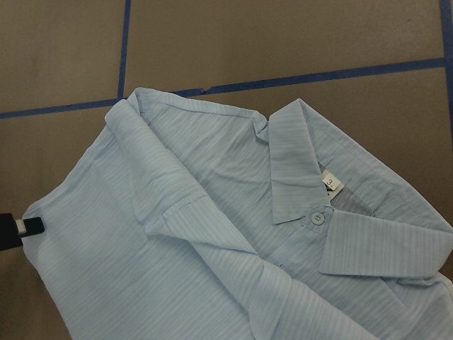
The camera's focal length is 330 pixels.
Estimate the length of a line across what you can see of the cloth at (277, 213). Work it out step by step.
True size ≈ 50.4 cm
Edges: (25, 213), (439, 213)
Apparent size = 439 − 25 = 414 px
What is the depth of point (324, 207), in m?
0.334
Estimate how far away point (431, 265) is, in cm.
28.8
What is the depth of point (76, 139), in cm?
46.4
